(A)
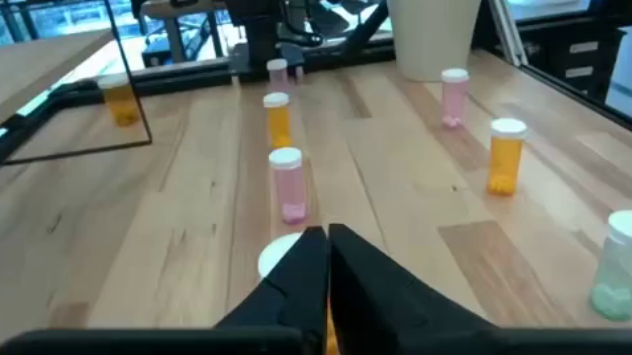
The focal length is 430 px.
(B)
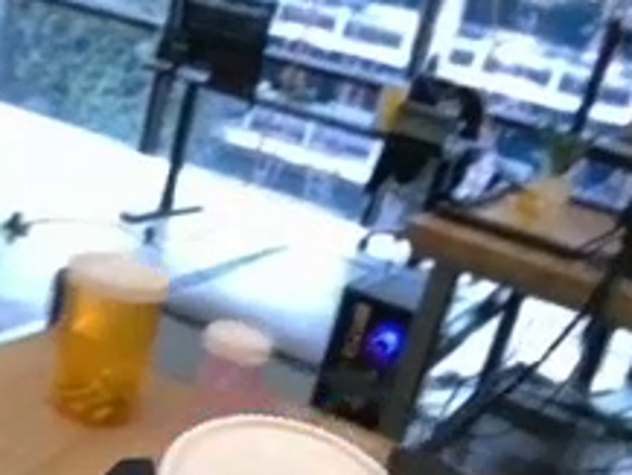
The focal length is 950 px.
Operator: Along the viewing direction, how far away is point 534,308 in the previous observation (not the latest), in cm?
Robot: 27.4 centimetres.
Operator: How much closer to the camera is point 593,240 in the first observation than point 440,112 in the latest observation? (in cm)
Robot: 387.6 centimetres.
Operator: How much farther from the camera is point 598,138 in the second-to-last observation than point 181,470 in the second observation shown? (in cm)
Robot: 35.3 centimetres.
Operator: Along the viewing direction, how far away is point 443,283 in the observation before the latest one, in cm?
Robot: 29.9 centimetres.
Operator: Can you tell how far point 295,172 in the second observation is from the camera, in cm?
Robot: 456.4 centimetres.
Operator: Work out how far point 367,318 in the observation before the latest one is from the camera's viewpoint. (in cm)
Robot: 7.1 centimetres.
